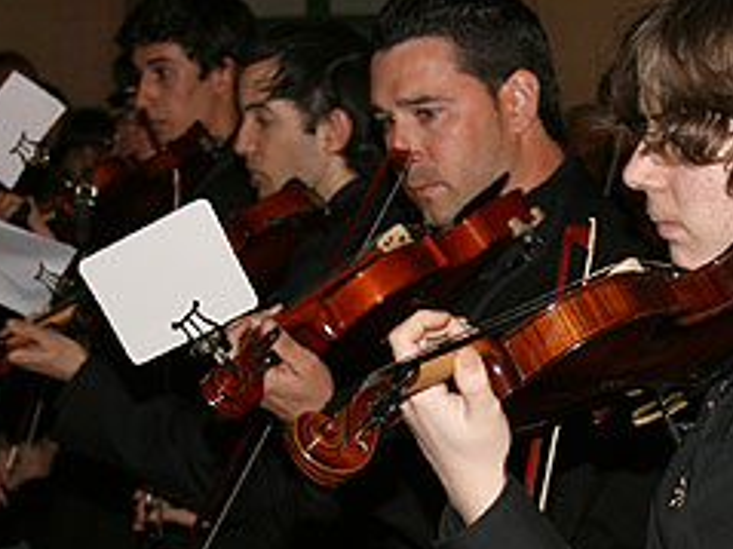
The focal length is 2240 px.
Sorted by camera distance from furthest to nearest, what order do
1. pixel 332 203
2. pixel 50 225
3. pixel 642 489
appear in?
1. pixel 50 225
2. pixel 332 203
3. pixel 642 489

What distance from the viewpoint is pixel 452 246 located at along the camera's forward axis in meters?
3.41

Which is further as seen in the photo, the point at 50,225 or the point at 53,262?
the point at 50,225

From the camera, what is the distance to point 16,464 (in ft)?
20.7

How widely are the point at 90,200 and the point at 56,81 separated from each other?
6.24 meters

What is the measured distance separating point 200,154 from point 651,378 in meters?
3.10

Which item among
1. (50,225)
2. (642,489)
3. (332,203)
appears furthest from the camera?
(50,225)

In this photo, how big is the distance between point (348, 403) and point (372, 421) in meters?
0.07

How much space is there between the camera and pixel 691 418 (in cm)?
291

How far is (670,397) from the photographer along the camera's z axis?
8.63 feet

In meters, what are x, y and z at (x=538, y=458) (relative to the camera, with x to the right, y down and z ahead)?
(0.24, 0.25, 3.06)

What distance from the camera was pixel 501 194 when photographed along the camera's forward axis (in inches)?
150

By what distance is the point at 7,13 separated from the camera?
11930 millimetres

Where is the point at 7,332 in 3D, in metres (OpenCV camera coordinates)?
(-0.70, 0.11, 4.45)

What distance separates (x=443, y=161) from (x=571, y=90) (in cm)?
715

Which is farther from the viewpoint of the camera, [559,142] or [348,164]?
[348,164]

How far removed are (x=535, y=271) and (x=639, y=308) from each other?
1188mm

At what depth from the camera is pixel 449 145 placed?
3922 mm

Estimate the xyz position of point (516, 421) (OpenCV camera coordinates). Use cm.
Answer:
(18, 17, 262)

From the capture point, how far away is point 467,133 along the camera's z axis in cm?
392

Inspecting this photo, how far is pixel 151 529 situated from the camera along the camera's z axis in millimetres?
4771

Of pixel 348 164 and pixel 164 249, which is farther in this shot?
pixel 348 164

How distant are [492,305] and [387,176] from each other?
2.39 feet
